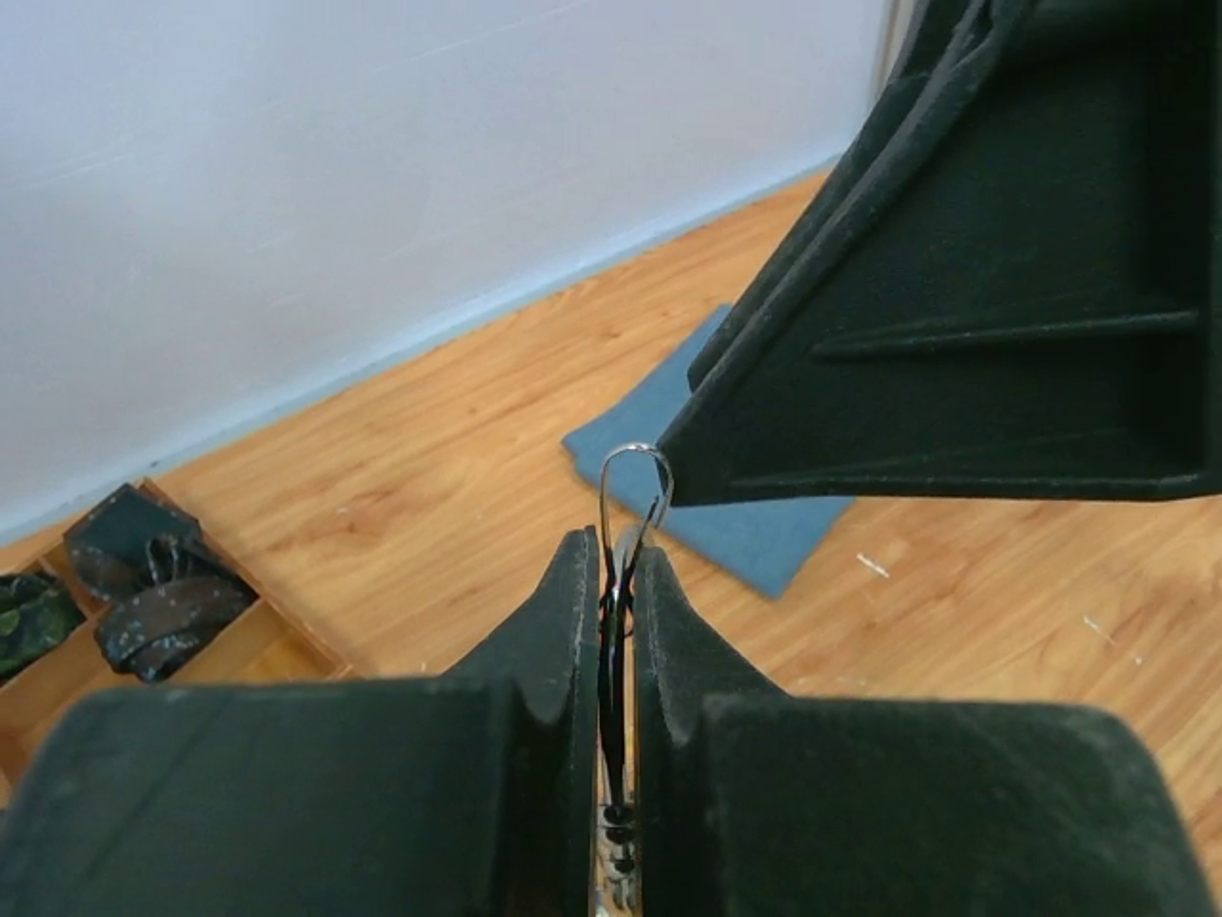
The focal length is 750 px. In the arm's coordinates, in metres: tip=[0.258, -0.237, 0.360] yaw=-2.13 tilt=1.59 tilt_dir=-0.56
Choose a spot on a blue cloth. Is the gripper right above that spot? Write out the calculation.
Blue cloth: pixel (760, 543)
Where the gripper would land: (671, 911)
Error right in the picture ~ 0.068 m
Error up in the picture ~ 0.225 m
Picture right, in the arm's axes = (cos(yaw), sin(yaw)) = (cos(-2.13), sin(-2.13)) = (-0.531, -0.848)
Picture up, in the arm's axes = (-sin(yaw), cos(yaw)) = (0.848, -0.531)
Move = error right * picture right + error up * picture up = 0.068 * (-0.531, -0.848) + 0.225 * (0.848, -0.531) = (0.155, -0.177) m
Target = tip + move = (0.258, -0.237) + (0.155, -0.177) = (0.413, -0.414) m
Distance to move = sqrt(0.155**2 + (-0.177)**2) = 0.235 m
Lined up (within 0.02 m)? 0.235 >= 0.02, so no
